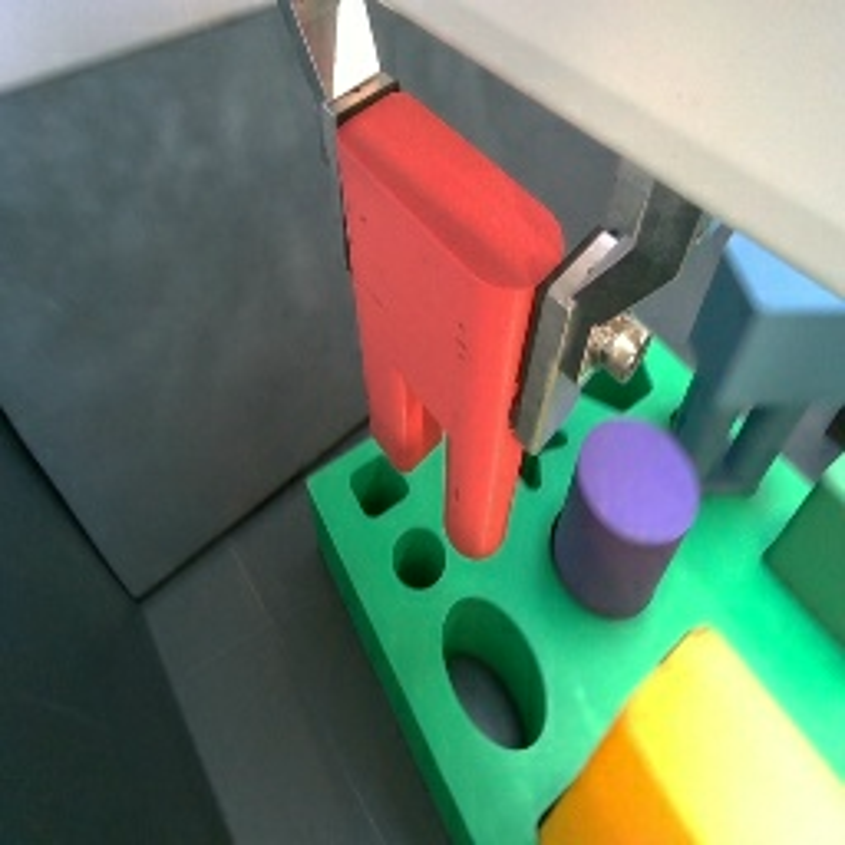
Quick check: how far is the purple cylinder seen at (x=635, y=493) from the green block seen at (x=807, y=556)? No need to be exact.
Estimated: 92 mm.
